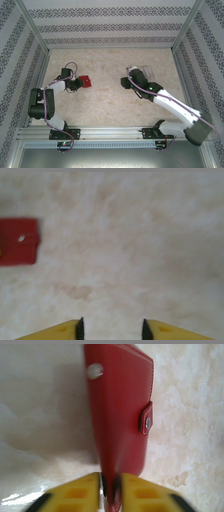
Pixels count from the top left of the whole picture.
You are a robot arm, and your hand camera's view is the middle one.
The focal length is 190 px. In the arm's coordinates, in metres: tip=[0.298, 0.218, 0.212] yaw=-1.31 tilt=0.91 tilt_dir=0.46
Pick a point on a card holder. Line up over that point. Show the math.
Card holder: at (16, 241)
Spot straight below the gripper: (147, 338)
Error right in the image ≈ -0.243 m
Error up in the image ≈ 0.183 m
Image right, in the arm's axes = (cos(yaw), sin(yaw)) = (cos(-1.31), sin(-1.31)) = (0.258, -0.966)
Image up, in the arm's axes = (-sin(yaw), cos(yaw)) = (0.966, 0.258)
Move = error right · image right + error up · image up = -0.243 · (0.258, -0.966) + 0.183 · (0.966, 0.258) = (0.114, 0.282) m
New position = tip + move = (0.298, 0.218) + (0.114, 0.282) = (0.412, 0.500) m
Distance to move = √(0.114² + 0.282²) = 0.304 m
Lined up to begin with (within 0.02 m)? 0.304 ≥ 0.02, so no
